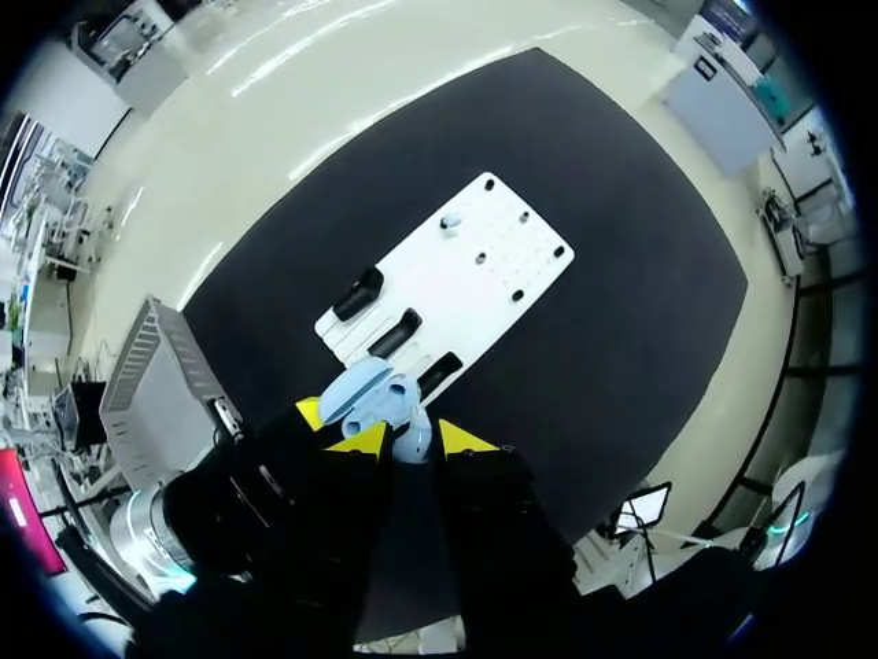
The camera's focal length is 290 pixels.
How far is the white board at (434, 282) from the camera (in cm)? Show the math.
True size ~ 15.9 cm
Edge pixels: (399, 244), (493, 344)
Size in pixels = sqrt((493 - 399)**2 + (344 - 244)**2) = 137 px
Distance = focal length * true size / size in pixels = 290 * 15.9 / 137 = 33.7 cm
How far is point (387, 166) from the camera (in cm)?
35.5
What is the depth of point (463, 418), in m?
0.318
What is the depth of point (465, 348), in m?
0.320
